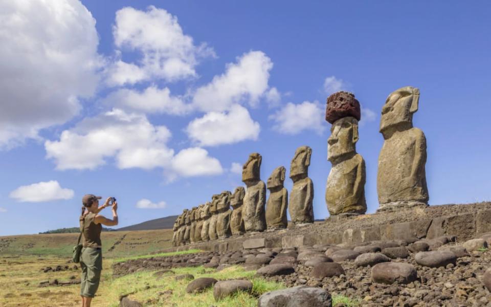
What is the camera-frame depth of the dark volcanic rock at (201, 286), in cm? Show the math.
Edge pixels: (185, 289), (217, 281)
Physical size across the view ≈ 40.5 cm
Size in the image = sqrt((217 - 185)^2 + (289 - 281)^2) = 33 px
Focal length ≈ 450 px
Distance = focal length * physical size / size in the image = 450 * 40.5 / 33 = 552.3 cm
